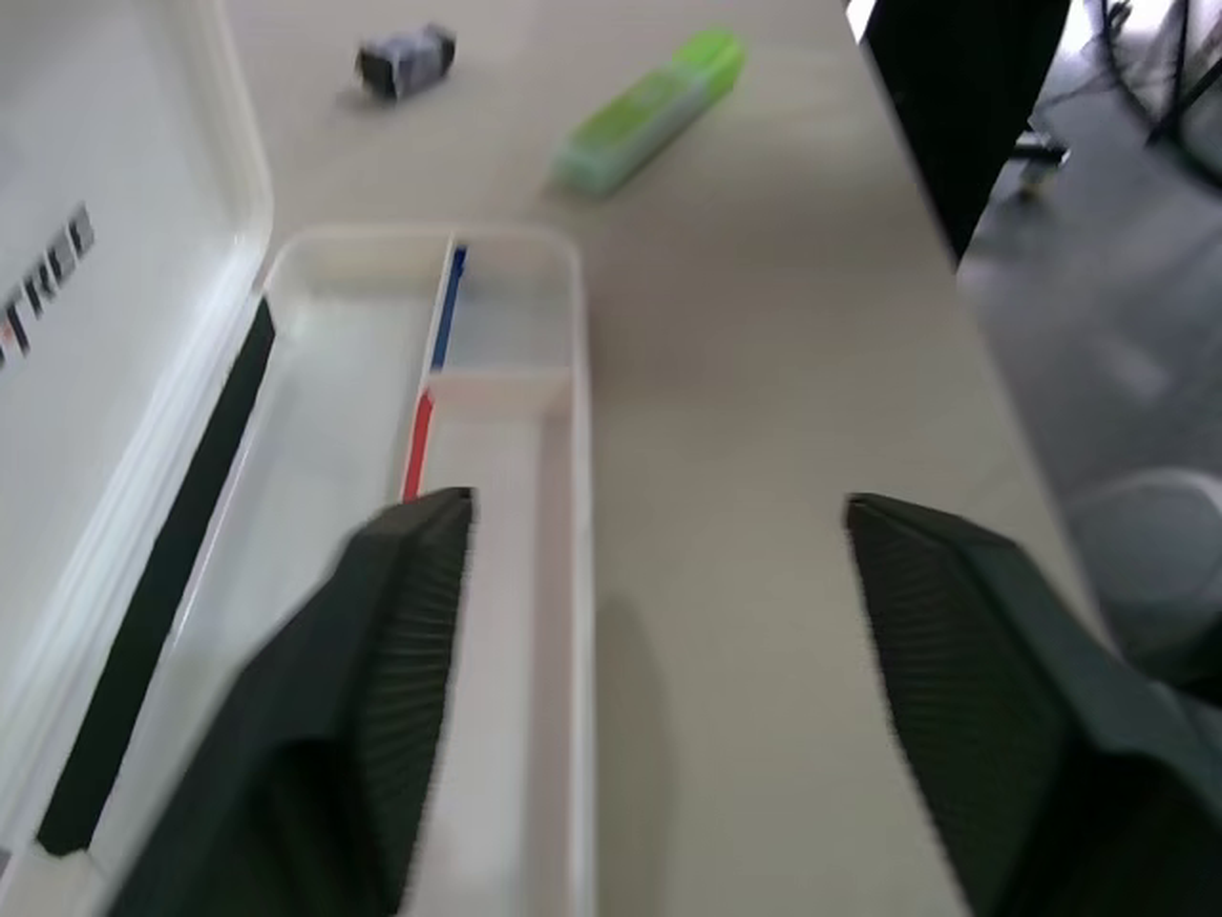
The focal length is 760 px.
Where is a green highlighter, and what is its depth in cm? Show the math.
Location: (648, 111)
Edges: (627, 89), (670, 142)
Size in the image = √((670 - 627)² + (142 - 89)²) = 68 px
True size ≈ 2.7 cm
Distance = focal length × true size / size in the image = 760 × 2.7 / 68 = 30.2 cm
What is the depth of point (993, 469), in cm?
19.0
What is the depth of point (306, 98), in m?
0.31
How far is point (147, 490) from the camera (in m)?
0.15
